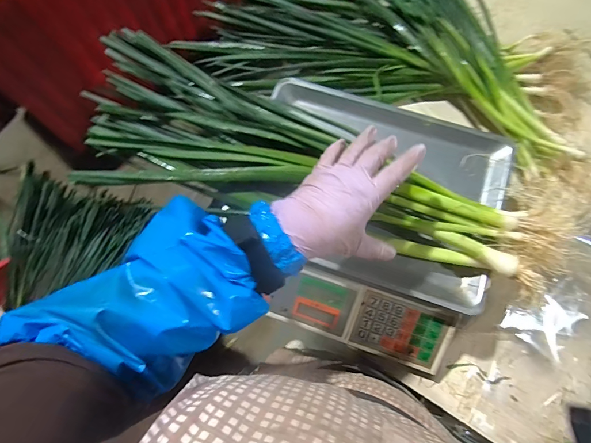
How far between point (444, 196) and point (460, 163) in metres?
0.101

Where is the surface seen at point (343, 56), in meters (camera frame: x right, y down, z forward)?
(0.084, -0.284, 0.615)

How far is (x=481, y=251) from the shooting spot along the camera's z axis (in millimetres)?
398

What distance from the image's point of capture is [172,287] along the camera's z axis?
0.897 ft

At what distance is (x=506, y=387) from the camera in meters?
0.483

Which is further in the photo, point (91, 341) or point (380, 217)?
point (380, 217)

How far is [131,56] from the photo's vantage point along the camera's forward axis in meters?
0.520

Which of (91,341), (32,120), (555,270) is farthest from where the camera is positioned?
(32,120)

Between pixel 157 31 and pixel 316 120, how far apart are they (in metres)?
1.155

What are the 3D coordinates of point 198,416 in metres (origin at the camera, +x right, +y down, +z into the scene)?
(-0.053, 0.108, 0.200)

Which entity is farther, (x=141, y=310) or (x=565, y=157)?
(x=565, y=157)

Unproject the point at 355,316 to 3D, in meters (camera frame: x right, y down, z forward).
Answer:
(0.081, 0.125, 0.472)

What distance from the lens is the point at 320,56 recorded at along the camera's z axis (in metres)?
0.624

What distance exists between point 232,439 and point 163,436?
3.5 centimetres

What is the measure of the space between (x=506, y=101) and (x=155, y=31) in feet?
4.216

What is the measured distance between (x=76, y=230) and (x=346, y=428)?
0.974 metres

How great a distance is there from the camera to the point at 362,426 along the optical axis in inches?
8.71

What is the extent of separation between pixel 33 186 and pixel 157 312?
3.095 feet

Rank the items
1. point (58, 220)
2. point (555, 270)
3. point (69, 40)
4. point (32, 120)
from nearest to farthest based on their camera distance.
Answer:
point (555, 270)
point (58, 220)
point (69, 40)
point (32, 120)

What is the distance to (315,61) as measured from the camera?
626 millimetres

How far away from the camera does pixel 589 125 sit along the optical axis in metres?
0.578

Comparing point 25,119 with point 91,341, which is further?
point 25,119

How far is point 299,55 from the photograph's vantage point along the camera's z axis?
0.636 meters
